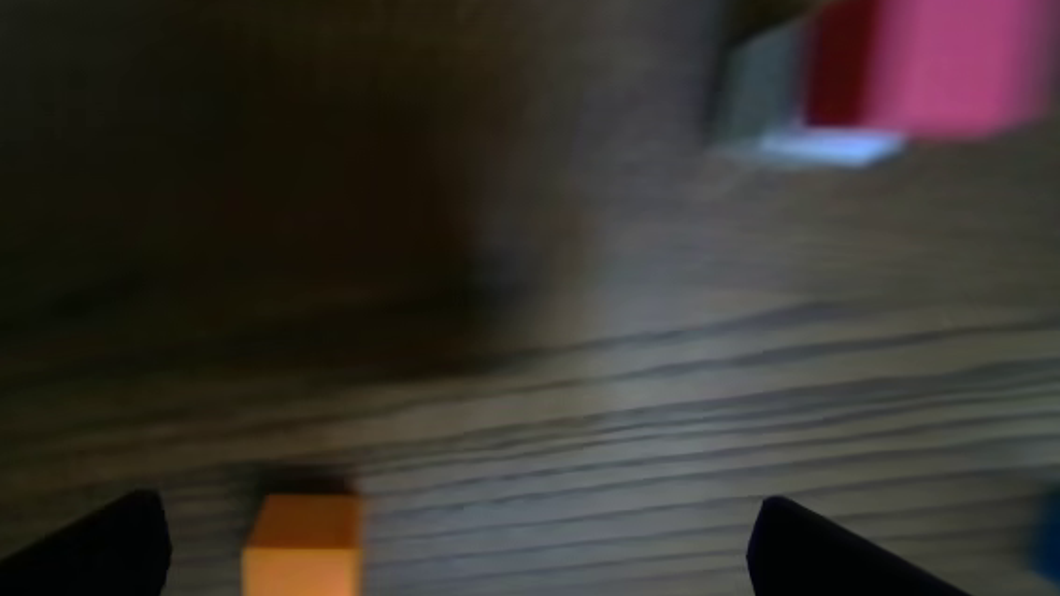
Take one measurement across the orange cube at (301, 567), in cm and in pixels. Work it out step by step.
True size ~ 2.7 cm
Edges: (242, 567), (359, 567)
Apparent size = 359 - 242 = 117 px
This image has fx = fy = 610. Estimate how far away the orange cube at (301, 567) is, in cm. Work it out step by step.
Distance from the camera = focal length * true size / apparent size = 610 * 2.7 / 117 = 14.1 cm
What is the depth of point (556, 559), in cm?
17.0
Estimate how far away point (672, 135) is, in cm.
15.1
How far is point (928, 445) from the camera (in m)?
0.174
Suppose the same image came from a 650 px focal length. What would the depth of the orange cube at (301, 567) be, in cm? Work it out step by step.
Distance from the camera = focal length * true size / apparent size = 650 * 2.7 / 117 = 15.0 cm
